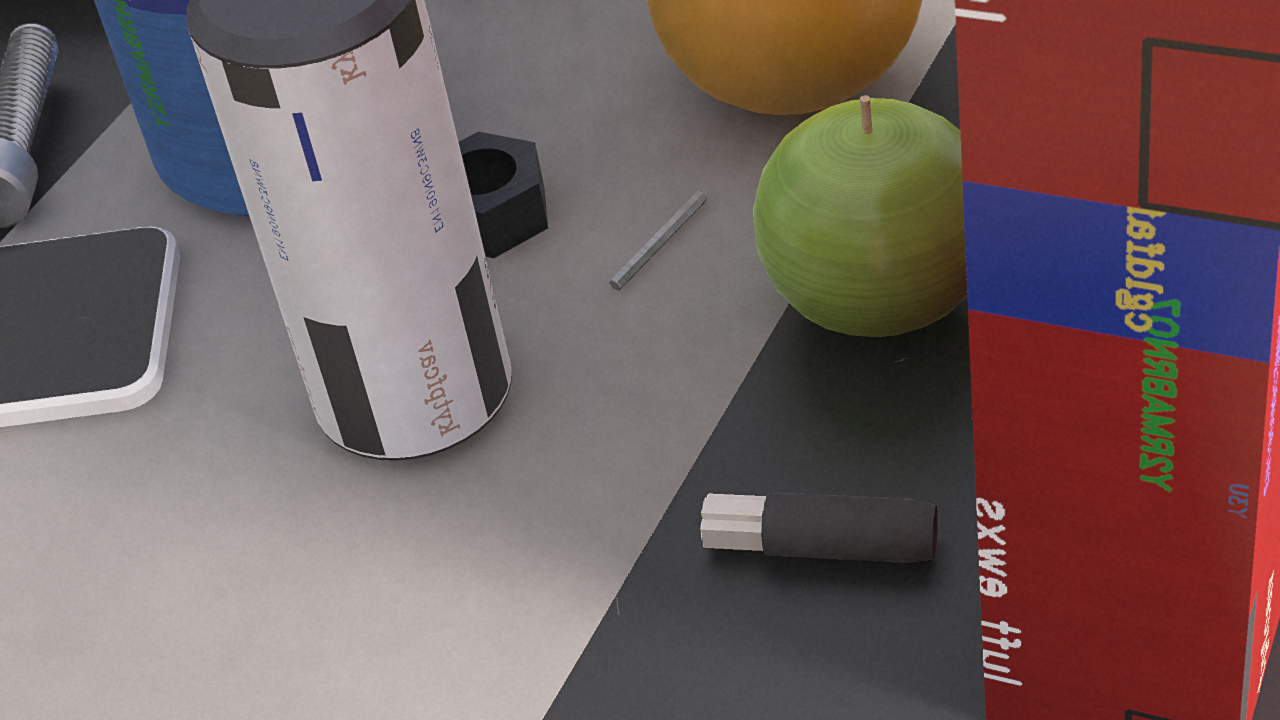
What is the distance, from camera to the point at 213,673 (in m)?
0.546

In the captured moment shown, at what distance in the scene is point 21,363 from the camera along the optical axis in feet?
2.045

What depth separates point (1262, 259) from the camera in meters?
0.386

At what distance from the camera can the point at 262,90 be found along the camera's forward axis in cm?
50.3

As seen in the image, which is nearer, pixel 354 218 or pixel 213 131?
pixel 354 218

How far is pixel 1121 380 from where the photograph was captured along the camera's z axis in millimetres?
418

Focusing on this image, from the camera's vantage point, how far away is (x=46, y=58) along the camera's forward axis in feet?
2.347

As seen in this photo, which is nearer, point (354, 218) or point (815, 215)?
point (354, 218)

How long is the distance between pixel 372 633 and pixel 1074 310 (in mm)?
212

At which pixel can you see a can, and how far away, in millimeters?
(360, 214), 527 millimeters

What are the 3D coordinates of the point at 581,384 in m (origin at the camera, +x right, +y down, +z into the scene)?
(-0.015, 0.006, 0.601)

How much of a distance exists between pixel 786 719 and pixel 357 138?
16.2 cm

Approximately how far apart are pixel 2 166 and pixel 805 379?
24.8 cm

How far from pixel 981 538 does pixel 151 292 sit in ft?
0.901

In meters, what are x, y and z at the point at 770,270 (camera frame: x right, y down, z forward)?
(0.033, -0.023, 0.583)

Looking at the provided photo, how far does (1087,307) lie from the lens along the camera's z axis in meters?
0.409

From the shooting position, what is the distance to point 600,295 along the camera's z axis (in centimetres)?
62.5
